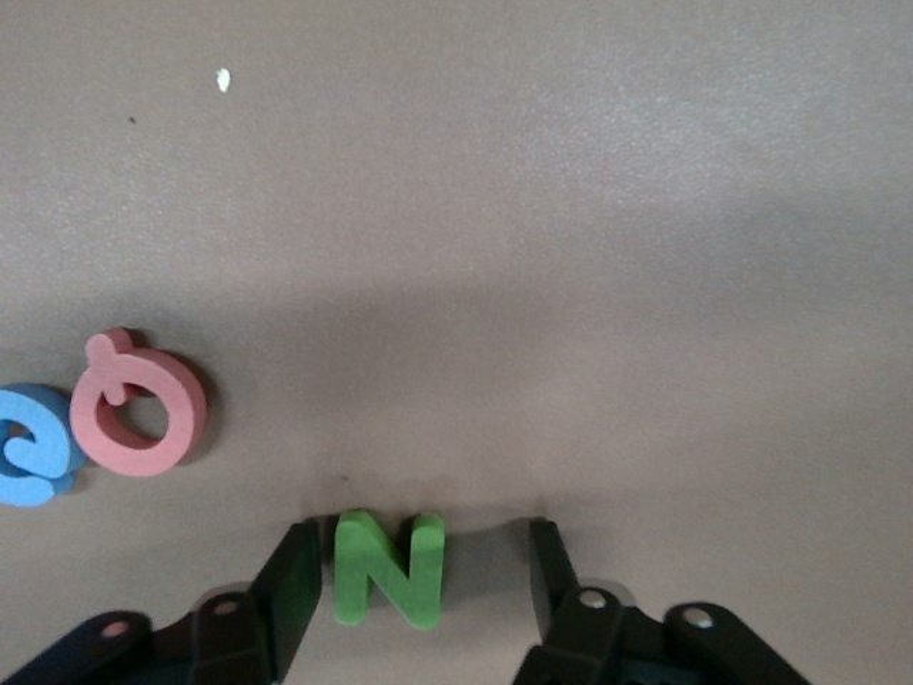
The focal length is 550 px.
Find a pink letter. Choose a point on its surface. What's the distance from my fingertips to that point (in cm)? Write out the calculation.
Where the fingertips would meet: pixel (423, 545), depth ≈ 16.4 cm
Pink letter: pixel (121, 370), depth ≈ 13.9 cm
Forward = object depth - fingertip depth = 13.9 - 16.4 = -2.5 cm
Right of the fingertips ≈ -7.5 cm
Down from the fingertips ≈ -5.3 cm
Total distance = sqrt(forward^2 + right^2 + down^2) = sqrt((-2.5)^2 + (-7.5)^2 + (-5.3)^2) = 9.5 cm
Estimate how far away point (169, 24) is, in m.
0.13
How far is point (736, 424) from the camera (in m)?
0.15
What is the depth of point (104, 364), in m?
0.14
